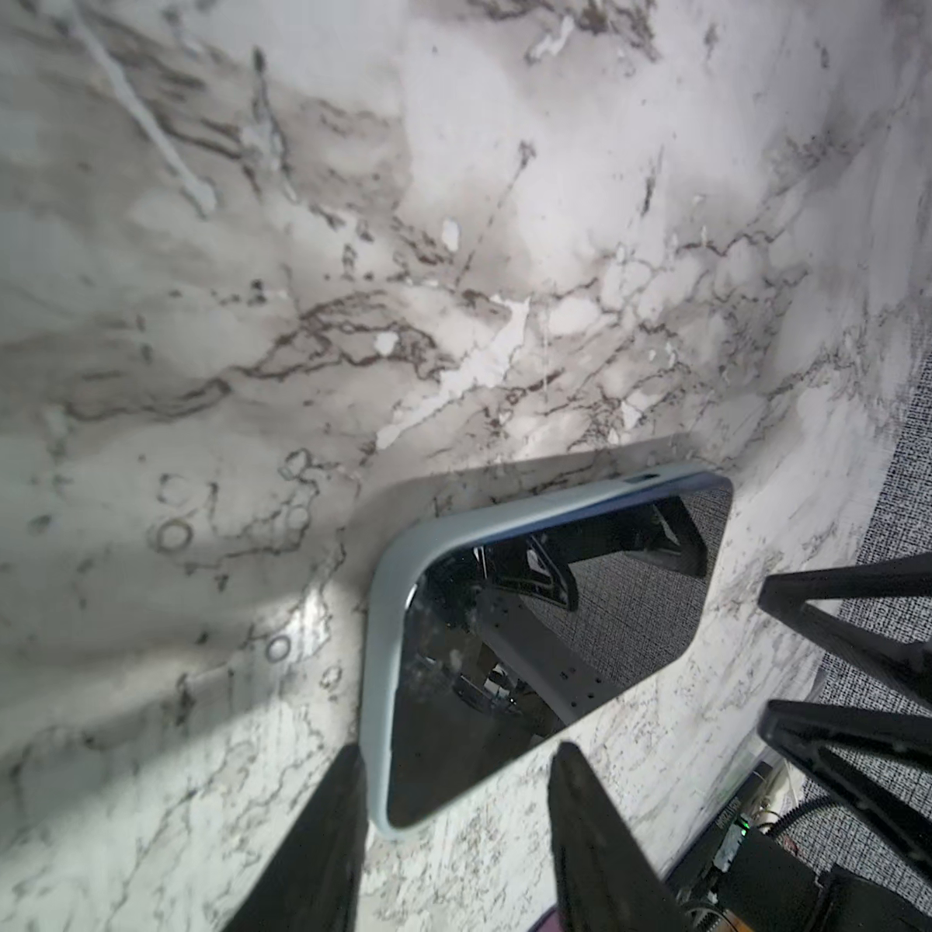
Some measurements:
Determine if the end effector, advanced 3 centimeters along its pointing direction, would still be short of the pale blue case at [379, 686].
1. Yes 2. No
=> 2
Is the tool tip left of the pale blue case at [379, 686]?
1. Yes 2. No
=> 2
